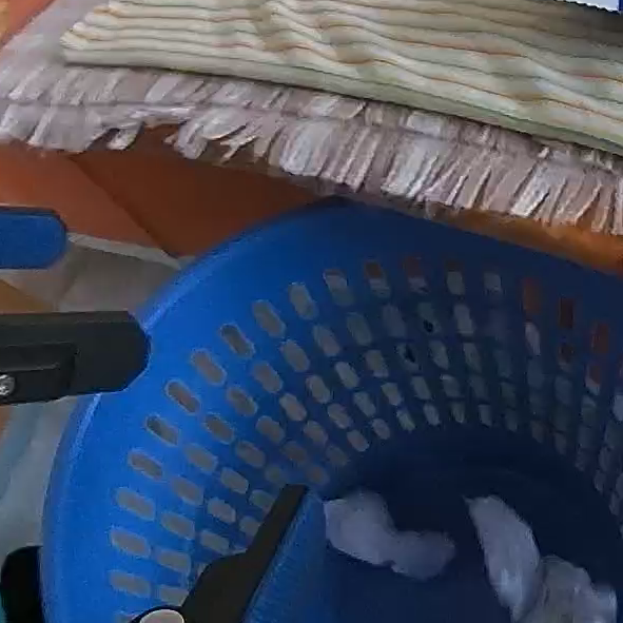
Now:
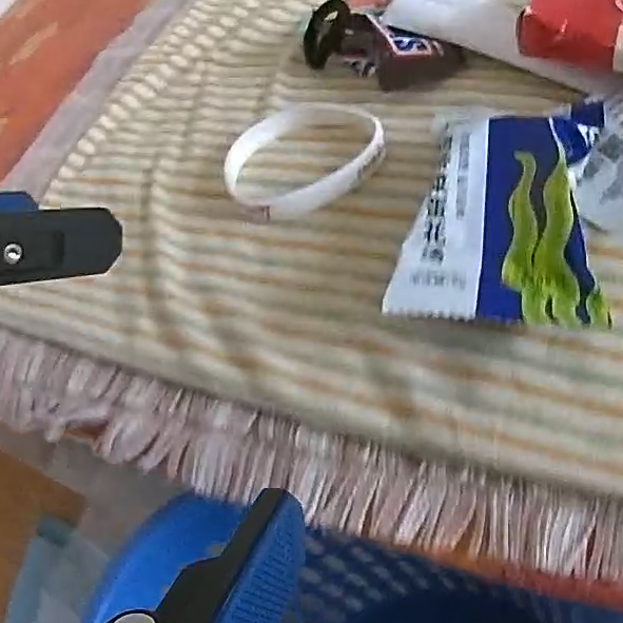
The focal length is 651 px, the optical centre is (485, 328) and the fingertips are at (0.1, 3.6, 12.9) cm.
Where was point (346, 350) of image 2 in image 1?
[470, 54]
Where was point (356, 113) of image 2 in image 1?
out of view
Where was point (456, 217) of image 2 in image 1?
out of view
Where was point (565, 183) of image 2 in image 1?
out of view
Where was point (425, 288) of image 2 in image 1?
out of view
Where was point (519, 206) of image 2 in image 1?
out of view
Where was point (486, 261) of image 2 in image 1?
out of view
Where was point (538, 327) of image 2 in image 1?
out of view
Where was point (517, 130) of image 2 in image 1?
out of view
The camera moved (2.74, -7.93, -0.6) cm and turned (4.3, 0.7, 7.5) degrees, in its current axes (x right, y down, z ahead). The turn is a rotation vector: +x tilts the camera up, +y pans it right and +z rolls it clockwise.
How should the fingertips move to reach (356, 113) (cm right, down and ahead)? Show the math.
Same point in image 1: out of view, so can't triangulate
Depth ≈ 25.5 cm
Right of the camera ≈ -5.3 cm
Down from the camera ≈ -8.9 cm
Offset = (right, down, depth) − fingertips = (-5.3, -8.9, 25.5) − (0.1, 3.6, 12.9) = (-5.4, -12.5, 12.6) cm
Between the fingers? no
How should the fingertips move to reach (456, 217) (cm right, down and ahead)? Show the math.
Same point in image 1: out of view, so can't triangulate
Depth ≈ 20.7 cm
Right of the camera = (x − centre x) × depth / focal length = (456 − 485) × 20.7 / 651 = -0.9 cm
Down from the camera = (y − centre y) × depth / focal length = (217 − 328) × 20.7 / 651 = -3.5 cm
Offset = (right, down, depth) − fingertips = (-0.9, -3.5, 20.7) − (0.1, 3.6, 12.9) = (-1.0, -7.1, 7.8) cm
Between the fingers? no
